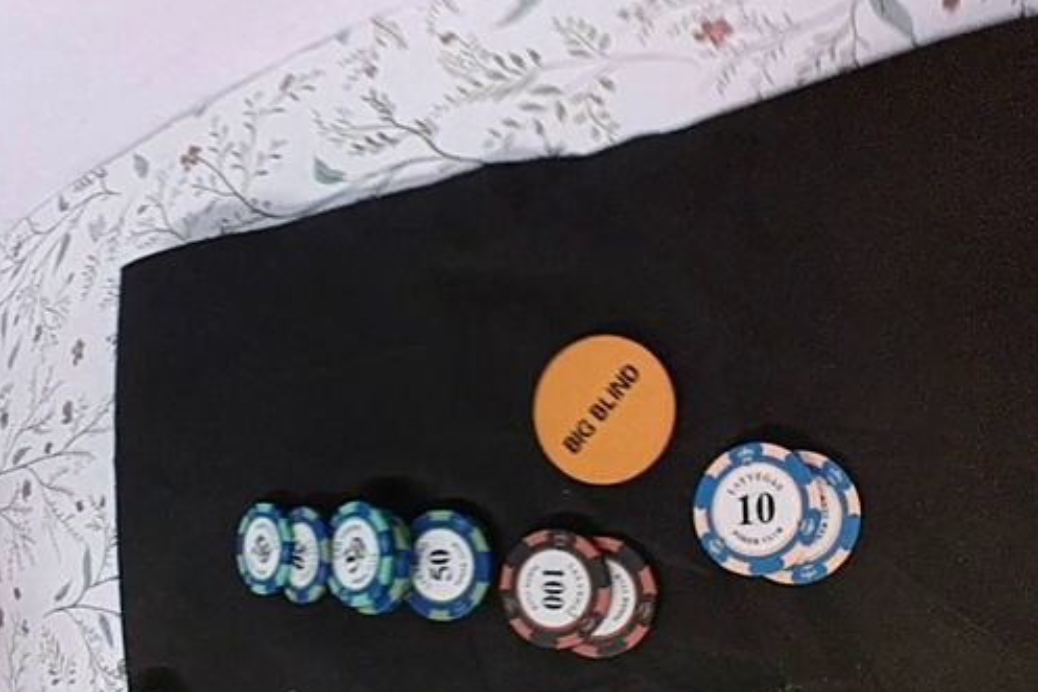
[request] Set the gripper width for the orange Big Blind disc at pixel (602, 414): how wide is it?
[reply] Roughly 4.8 centimeters.
